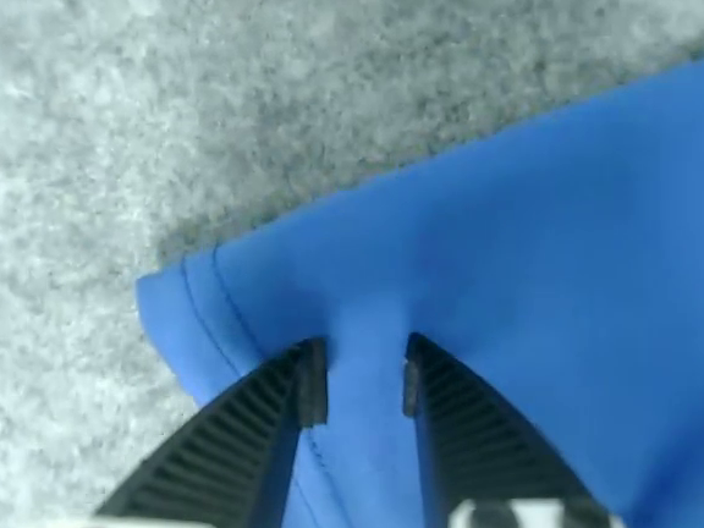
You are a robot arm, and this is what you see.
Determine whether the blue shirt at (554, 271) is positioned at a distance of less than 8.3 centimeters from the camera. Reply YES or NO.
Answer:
NO
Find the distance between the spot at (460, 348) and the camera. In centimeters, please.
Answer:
About 12.3 centimeters
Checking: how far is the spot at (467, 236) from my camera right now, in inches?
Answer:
About 4.6 inches
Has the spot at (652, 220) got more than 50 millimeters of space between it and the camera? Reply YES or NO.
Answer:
YES
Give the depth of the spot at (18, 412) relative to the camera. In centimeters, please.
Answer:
About 13.7 centimeters
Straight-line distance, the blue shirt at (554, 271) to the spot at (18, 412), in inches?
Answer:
About 5.2 inches
